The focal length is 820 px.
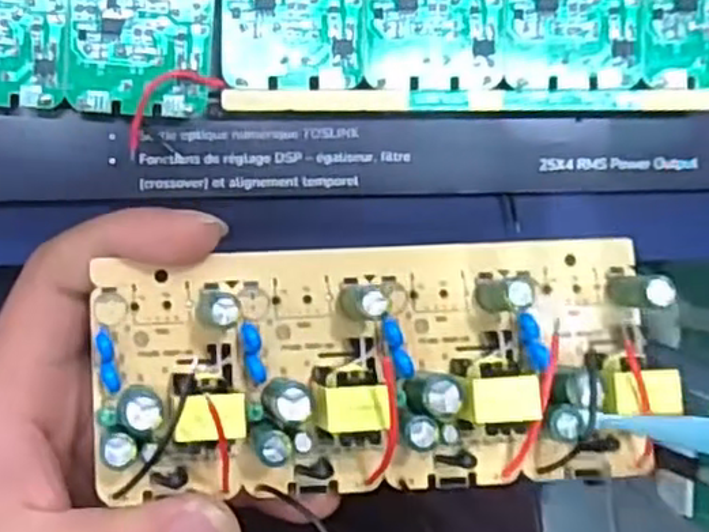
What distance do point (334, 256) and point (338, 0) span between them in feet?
0.204

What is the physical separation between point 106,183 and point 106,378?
0.053 meters

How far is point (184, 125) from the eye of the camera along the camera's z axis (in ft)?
0.678

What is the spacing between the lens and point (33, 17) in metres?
0.177

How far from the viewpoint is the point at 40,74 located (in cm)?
18.0

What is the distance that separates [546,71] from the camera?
0.703 feet

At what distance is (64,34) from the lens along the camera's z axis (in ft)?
0.592

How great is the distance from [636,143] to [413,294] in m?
0.078

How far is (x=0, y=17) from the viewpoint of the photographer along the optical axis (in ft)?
0.574

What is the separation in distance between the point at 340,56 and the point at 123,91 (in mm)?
53

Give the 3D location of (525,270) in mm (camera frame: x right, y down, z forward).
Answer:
(40, 0, 222)

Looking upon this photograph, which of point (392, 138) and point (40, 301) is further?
point (392, 138)

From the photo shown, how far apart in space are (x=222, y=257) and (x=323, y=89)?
4.8 centimetres

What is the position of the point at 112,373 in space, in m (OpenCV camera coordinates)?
(-0.055, 0.025, 0.181)

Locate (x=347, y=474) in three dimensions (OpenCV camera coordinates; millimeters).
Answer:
(-3, 49, 205)

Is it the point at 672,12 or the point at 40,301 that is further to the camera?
the point at 672,12

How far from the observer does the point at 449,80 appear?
20.8cm

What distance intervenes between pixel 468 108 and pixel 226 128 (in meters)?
0.060

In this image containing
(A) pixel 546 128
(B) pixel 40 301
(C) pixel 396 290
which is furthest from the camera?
(A) pixel 546 128

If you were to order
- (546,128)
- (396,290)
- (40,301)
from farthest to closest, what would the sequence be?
1. (546,128)
2. (396,290)
3. (40,301)

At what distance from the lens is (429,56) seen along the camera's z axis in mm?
206

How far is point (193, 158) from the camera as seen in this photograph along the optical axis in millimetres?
208
